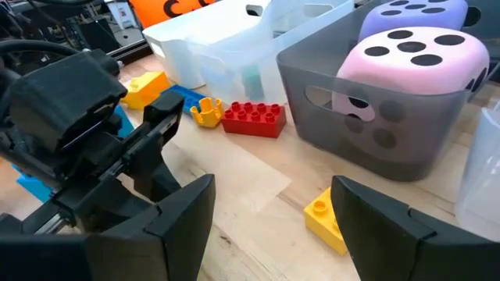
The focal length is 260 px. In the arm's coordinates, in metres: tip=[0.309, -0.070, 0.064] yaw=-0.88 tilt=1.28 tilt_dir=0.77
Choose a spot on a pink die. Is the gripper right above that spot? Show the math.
Pink die: at (419, 61)
Going straight down, the gripper lands at: (297, 271)
Offset right in the image ≈ 0.098 m
Offset up in the image ≈ 0.084 m
Image right, in the arm's axes = (cos(yaw), sin(yaw)) = (cos(-0.88), sin(-0.88)) = (0.637, -0.771)
Image up, in the arm's axes = (-sin(yaw), cos(yaw)) = (0.771, 0.637)
Move = offset right × image right + offset up × image up = 0.098 × (0.637, -0.771) + 0.084 × (0.771, 0.637) = (0.127, -0.022) m
Target = tip + move = (0.309, -0.070) + (0.127, -0.022) = (0.436, -0.092) m
Distance to move = √(0.127² + (-0.022)²) = 0.129 m
Lined up (within 0.02 m)? 0.129 ≥ 0.02, so no
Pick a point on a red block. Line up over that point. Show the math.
Red block: at (251, 119)
Going straight down, the gripper lands at: (297, 271)
Offset right in the image ≈ -0.026 m
Offset up in the image ≈ 0.152 m
Image right, in the arm's axes = (cos(yaw), sin(yaw)) = (cos(-0.88), sin(-0.88)) = (0.637, -0.771)
Image up, in the arm's axes = (-sin(yaw), cos(yaw)) = (0.771, 0.637)
Move = offset right × image right + offset up × image up = -0.026 × (0.637, -0.771) + 0.152 × (0.771, 0.637) = (0.101, 0.117) m
Target = tip + move = (0.309, -0.070) + (0.101, 0.117) = (0.410, 0.047) m
Distance to move = √(0.101² + 0.117²) = 0.155 m
Lined up before the move (within 0.02 m)? 0.155 ≥ 0.02, so no
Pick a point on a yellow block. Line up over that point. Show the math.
Yellow block: at (148, 85)
Going straight down, the gripper lands at: (297, 271)
Offset right in the image ≈ -0.177 m
Offset up in the image ≈ 0.271 m
Image right, in the arm's axes = (cos(yaw), sin(yaw)) = (cos(-0.88), sin(-0.88)) = (0.637, -0.771)
Image up, in the arm's axes = (-sin(yaw), cos(yaw)) = (0.771, 0.637)
Move = offset right × image right + offset up × image up = -0.177 × (0.637, -0.771) + 0.271 × (0.771, 0.637) = (0.096, 0.309) m
Target = tip + move = (0.309, -0.070) + (0.096, 0.309) = (0.405, 0.239) m
Distance to move = √(0.096² + 0.309²) = 0.324 m
Lined up before the move (within 0.02 m)? 0.324 ≥ 0.02, so no
